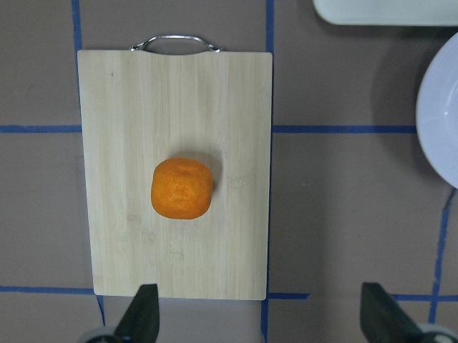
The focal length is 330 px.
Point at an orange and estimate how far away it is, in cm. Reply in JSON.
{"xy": [182, 188], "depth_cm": 35.0}
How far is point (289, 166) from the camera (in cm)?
40.4
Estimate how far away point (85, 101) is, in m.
0.39
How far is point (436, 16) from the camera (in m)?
0.36
